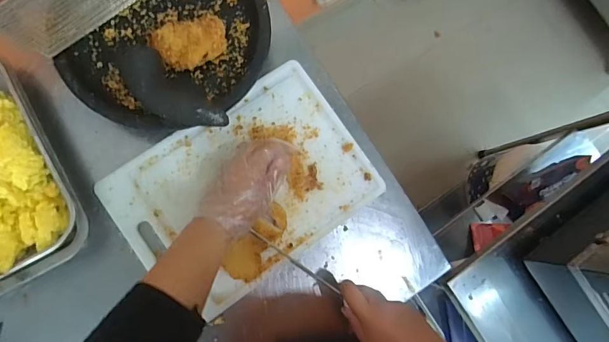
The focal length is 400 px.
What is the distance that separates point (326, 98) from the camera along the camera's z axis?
610mm

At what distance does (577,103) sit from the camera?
5.819 ft

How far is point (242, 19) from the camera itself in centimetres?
57.8

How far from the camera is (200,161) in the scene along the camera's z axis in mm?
569

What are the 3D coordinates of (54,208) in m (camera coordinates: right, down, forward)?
(-0.317, 0.048, 0.511)

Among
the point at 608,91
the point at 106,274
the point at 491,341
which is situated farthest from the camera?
the point at 608,91

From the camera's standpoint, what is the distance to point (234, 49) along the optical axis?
1.875ft

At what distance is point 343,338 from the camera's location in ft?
1.872

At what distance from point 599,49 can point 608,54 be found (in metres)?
0.051

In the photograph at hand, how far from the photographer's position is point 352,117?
610mm

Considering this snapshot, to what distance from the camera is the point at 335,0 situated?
51.98 inches

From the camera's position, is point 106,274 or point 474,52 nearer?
point 106,274

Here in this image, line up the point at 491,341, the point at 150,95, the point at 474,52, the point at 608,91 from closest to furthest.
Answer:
the point at 150,95 → the point at 491,341 → the point at 474,52 → the point at 608,91

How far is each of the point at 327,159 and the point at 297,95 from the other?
106 millimetres

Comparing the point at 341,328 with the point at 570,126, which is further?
the point at 570,126

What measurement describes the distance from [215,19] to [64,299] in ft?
1.408

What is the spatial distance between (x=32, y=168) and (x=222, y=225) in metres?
0.257

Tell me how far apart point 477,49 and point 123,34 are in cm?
132.0

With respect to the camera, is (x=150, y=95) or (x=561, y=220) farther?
(x=561, y=220)

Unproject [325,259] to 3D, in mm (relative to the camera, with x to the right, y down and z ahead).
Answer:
(30, 127, 580)

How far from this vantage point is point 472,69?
154.6 cm

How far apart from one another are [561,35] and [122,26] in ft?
6.028

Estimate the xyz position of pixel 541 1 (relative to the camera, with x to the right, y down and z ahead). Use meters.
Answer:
(1.022, -0.732, 1.742)
